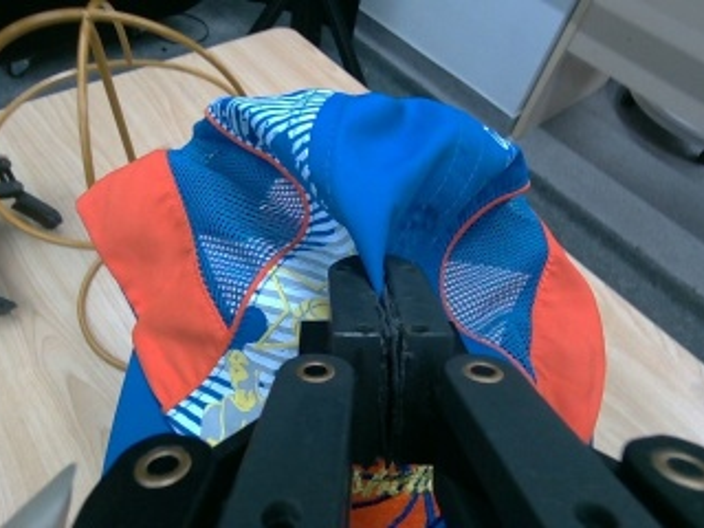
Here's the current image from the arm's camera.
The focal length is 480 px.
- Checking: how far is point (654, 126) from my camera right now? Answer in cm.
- Around 182.7cm.
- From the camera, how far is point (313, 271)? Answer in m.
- It's 0.139m away.
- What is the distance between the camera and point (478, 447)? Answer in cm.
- It's about 6.0cm away.
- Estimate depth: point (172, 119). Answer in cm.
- 56.2cm from the camera.
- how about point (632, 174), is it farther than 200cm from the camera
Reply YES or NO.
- NO.
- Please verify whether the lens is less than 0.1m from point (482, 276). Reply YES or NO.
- NO.
